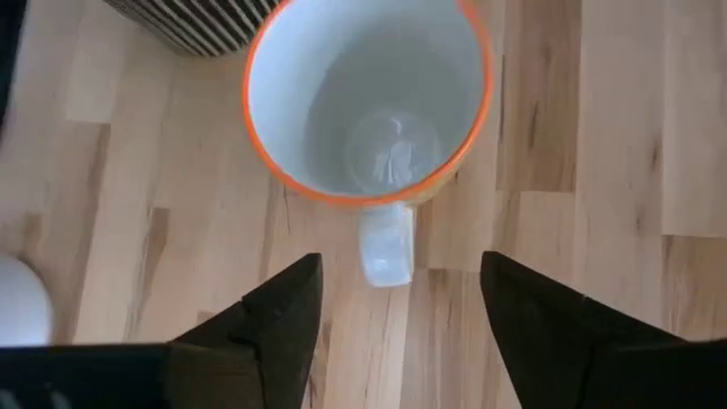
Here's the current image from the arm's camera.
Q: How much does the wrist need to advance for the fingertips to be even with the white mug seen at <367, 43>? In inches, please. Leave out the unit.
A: 3.1
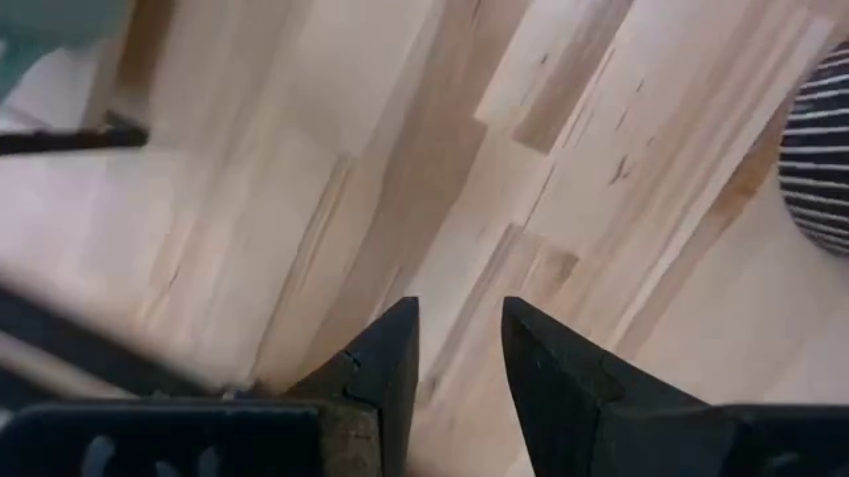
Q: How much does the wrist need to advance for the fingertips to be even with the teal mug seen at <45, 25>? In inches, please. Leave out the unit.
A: 3.3
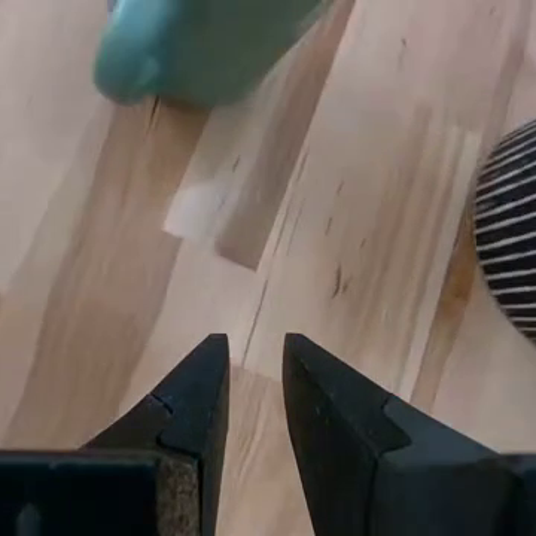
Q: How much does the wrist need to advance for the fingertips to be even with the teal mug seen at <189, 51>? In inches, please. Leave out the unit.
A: 2.8
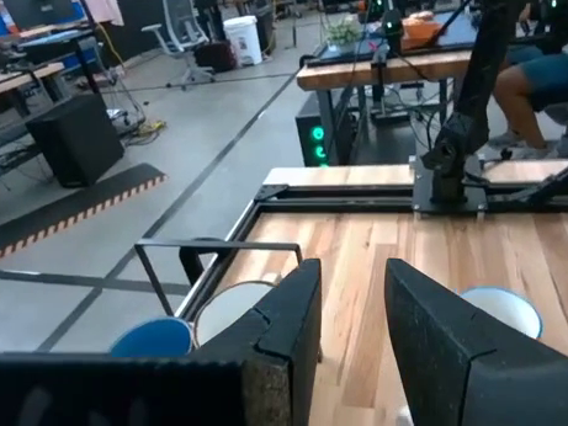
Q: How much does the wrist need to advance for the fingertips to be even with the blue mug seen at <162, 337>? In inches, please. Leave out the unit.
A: 9.1
